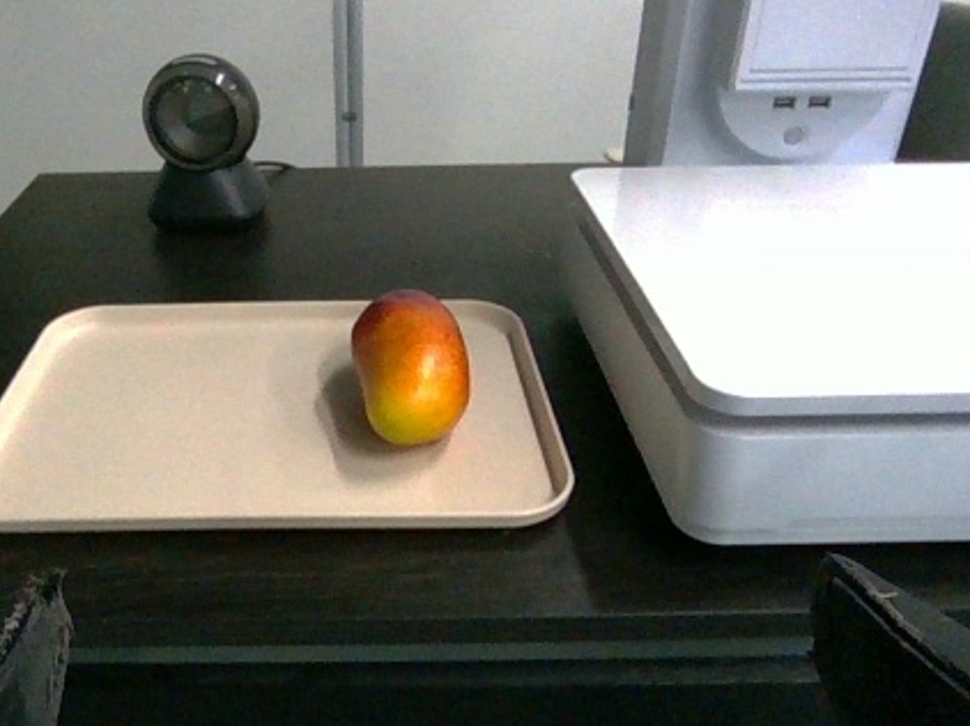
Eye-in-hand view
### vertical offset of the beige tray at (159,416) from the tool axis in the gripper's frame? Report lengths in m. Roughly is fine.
Down by 0.21 meters

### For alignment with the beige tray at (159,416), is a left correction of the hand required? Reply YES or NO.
YES

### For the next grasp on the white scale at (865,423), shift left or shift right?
Right

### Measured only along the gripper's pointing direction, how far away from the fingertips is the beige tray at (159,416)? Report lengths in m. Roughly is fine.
0.36 meters

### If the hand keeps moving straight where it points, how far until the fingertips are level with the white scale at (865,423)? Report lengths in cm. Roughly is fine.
23 centimeters

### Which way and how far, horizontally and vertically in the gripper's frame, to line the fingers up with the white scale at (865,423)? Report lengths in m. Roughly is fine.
Right by 0.20 meters, down by 0.13 meters

